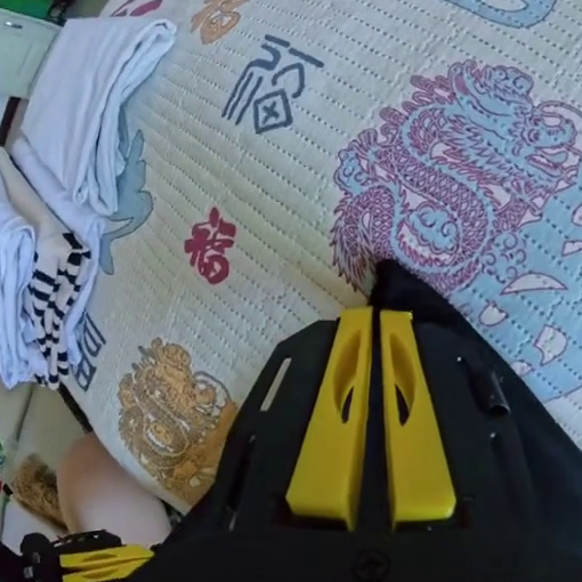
What's the 3D distance the spot at x=146, y=390 to the spot at x=492, y=296? Roughly is fine.
232 mm
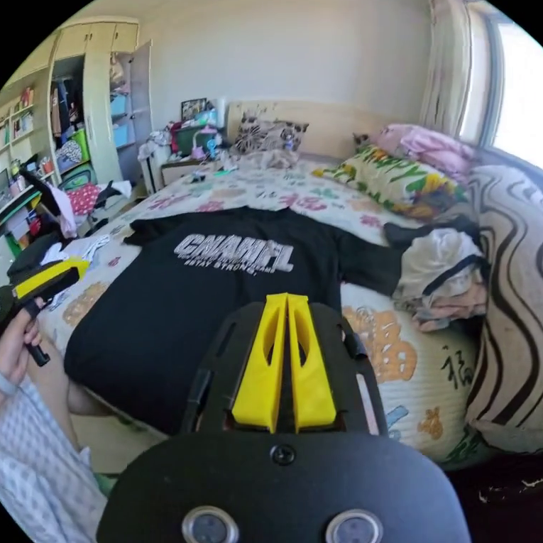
What's the 3D distance the spot at x=223, y=132 to the spot at x=380, y=224? Roughly is fine.
1978 mm
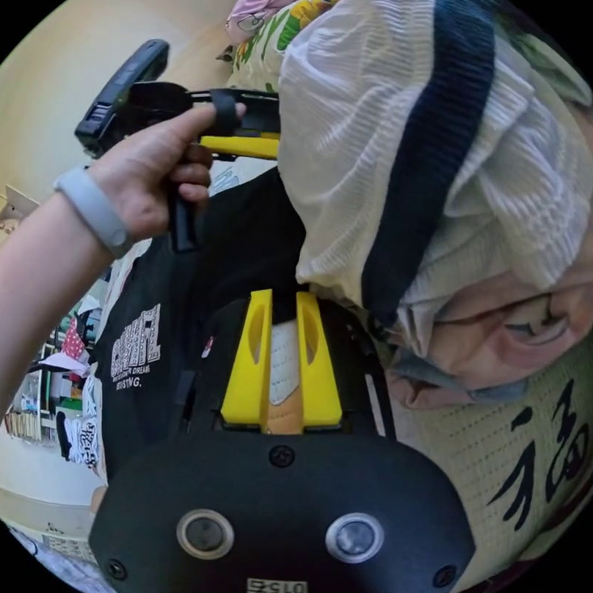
What's the 3D distance the spot at x=425, y=421 to the spot at x=310, y=389? Roughly is fine.
102 mm
